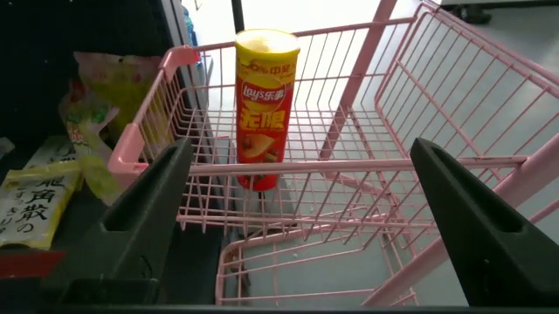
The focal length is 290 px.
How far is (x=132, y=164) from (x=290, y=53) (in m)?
0.186

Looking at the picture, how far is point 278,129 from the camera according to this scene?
0.347 m

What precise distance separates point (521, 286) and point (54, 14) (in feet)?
2.208

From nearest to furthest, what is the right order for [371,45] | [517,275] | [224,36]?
[517,275]
[371,45]
[224,36]

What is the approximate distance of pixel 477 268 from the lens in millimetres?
80

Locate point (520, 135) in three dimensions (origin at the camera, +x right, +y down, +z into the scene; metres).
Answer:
(1.216, -0.113, 1.442)

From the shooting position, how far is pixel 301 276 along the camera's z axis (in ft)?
3.092

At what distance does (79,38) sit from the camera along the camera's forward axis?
0.516 metres

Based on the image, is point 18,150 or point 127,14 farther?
point 18,150

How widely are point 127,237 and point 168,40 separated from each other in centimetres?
53.5

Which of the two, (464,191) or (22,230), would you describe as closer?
(464,191)

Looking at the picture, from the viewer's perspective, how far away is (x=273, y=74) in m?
0.293

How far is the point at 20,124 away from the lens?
632mm

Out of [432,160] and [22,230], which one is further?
[22,230]

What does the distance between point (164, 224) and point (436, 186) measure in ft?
0.311

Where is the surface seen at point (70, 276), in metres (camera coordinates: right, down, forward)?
(-0.046, 0.026, 0.062)

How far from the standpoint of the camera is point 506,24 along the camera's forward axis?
98.65 inches

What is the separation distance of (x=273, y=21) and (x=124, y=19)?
7.510 ft

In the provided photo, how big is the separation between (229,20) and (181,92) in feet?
7.747

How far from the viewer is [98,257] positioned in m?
0.067

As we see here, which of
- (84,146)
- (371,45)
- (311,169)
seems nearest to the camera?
(311,169)

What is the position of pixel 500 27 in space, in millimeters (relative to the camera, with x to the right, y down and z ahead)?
(1929, -1142, 2485)

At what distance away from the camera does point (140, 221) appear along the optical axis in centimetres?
7.8
